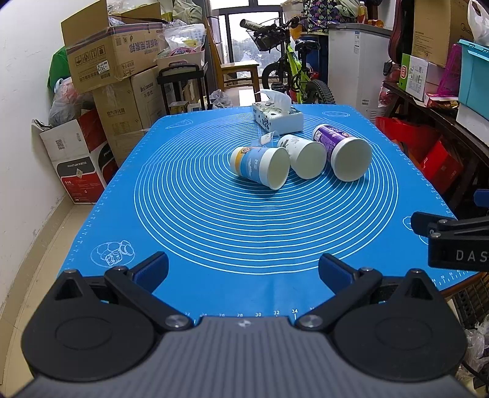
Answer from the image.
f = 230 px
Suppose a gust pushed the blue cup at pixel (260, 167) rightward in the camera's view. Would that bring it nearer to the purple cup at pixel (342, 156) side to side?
Yes
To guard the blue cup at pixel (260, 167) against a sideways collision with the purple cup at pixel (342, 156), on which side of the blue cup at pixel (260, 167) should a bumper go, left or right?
Right
